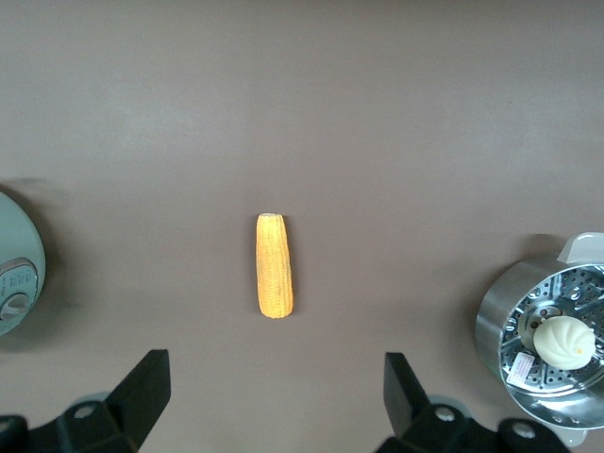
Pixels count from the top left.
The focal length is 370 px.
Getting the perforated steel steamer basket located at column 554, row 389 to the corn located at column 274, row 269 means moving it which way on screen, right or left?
left
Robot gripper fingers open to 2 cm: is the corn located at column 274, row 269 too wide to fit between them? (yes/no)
yes
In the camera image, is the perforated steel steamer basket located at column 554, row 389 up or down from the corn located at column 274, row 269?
down
